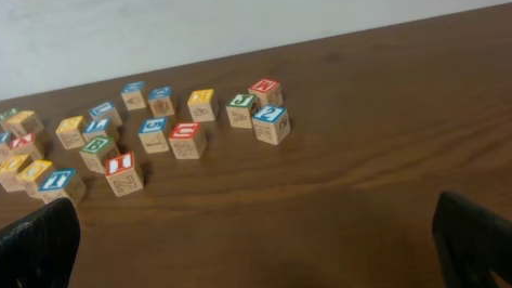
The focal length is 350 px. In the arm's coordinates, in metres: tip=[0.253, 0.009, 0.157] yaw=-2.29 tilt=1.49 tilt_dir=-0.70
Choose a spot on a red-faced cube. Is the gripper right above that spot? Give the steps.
Red-faced cube: at (188, 140)
Spot straight below the gripper: below the image
Offset right in the image ≈ -0.096 m
Offset up in the image ≈ 0.244 m
Image right, in the arm's axes = (cos(yaw), sin(yaw)) = (cos(-2.29), sin(-2.29)) = (-0.659, -0.752)
Image up, in the arm's axes = (-sin(yaw), cos(yaw)) = (0.752, -0.659)
Move = offset right × image right + offset up × image up = -0.096 × (-0.659, -0.752) + 0.244 × (0.752, -0.659) = (0.247, -0.089) m
New position = tip + move = (0.253, 0.009) + (0.247, -0.089) = (0.500, -0.080) m
Distance to move = √(0.247² + (-0.089)²) = 0.263 m
Lined up (within 0.02 m)? 0.263 ≥ 0.02, so no
